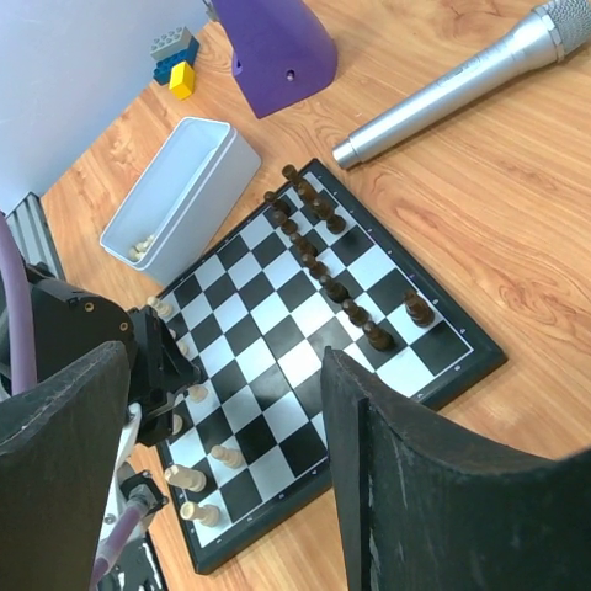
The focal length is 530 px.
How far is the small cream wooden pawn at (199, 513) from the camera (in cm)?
42.7
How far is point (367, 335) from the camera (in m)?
0.403
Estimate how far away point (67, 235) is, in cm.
79.4
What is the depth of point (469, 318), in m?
0.377
